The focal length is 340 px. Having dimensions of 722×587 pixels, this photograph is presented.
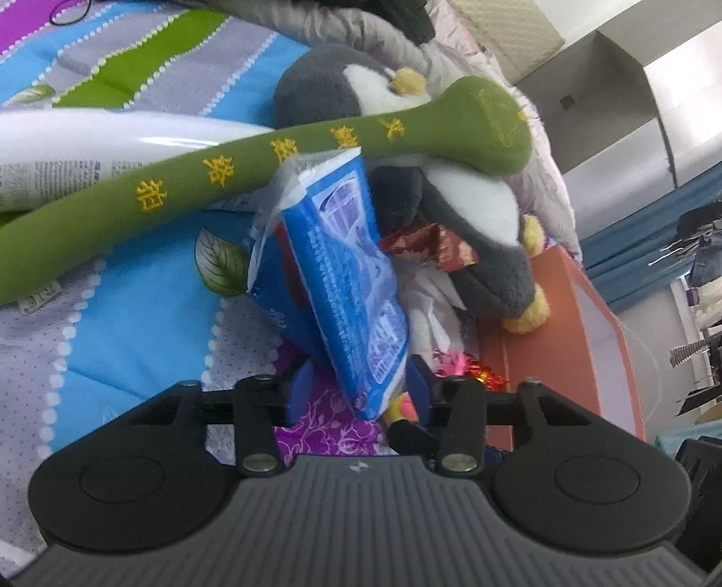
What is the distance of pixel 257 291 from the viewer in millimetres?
164

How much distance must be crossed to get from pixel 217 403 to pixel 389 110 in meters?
0.219

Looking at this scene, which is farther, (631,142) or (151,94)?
(631,142)

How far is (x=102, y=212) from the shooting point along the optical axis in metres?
0.124

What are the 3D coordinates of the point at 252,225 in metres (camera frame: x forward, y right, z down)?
(0.223, -0.074, -0.041)

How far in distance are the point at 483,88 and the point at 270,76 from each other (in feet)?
0.693

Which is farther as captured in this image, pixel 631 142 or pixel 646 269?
pixel 646 269

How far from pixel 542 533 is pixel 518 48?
206.0 centimetres

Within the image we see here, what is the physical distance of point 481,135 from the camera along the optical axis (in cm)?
24.0

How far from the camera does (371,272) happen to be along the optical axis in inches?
7.14

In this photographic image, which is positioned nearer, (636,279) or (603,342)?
(603,342)

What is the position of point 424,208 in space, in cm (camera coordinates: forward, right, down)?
(25.3, 4.9, -5.9)

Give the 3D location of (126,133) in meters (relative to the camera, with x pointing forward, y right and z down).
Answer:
(0.136, -0.125, -0.081)

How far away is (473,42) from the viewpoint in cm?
87.2

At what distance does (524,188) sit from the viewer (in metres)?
0.566

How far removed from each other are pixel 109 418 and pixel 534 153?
980 mm

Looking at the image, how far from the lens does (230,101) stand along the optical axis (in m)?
0.253

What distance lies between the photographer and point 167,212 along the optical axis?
0.146 m

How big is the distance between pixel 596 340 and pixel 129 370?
2.003 ft

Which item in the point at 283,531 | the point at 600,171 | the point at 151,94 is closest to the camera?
the point at 283,531

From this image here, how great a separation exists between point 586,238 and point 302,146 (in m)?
2.562

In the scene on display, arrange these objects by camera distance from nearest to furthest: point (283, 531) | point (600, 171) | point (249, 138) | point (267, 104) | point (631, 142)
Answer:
point (283, 531)
point (249, 138)
point (267, 104)
point (631, 142)
point (600, 171)

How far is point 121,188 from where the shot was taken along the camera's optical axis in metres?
0.128
